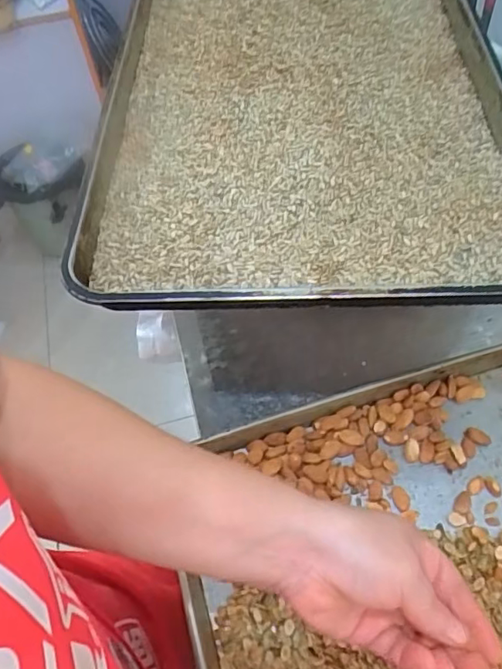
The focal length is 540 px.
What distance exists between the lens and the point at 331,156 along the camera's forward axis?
1.735 ft

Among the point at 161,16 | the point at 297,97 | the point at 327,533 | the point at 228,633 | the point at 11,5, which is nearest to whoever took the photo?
the point at 327,533

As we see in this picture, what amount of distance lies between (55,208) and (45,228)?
7.2 cm

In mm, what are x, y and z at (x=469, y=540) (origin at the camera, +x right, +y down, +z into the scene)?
(182, 171, 462)

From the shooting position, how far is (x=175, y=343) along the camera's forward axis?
2.279 feet

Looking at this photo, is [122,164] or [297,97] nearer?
[122,164]

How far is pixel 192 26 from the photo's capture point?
2.207 ft

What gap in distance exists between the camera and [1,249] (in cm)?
164.2

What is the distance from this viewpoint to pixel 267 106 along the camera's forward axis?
57.5cm

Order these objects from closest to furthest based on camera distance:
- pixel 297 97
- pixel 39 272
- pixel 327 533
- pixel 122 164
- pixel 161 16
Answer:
pixel 327 533 < pixel 122 164 < pixel 297 97 < pixel 161 16 < pixel 39 272

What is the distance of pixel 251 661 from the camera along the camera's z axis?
0.419 m

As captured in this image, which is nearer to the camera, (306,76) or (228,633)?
(228,633)

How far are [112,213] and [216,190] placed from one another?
0.099 meters

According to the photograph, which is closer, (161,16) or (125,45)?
(125,45)

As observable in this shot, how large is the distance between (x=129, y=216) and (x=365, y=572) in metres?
0.353

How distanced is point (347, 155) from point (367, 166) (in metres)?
0.023

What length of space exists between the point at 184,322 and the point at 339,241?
202 millimetres

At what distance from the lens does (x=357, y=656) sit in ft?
1.366

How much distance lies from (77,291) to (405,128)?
36.6cm

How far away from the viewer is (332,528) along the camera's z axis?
0.994 ft

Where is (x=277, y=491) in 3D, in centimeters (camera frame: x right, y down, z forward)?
(1.5, 9.0, 31.6)

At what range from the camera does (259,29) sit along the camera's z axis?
0.658 m

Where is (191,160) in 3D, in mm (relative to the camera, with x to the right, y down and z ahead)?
(-60, -174, 534)
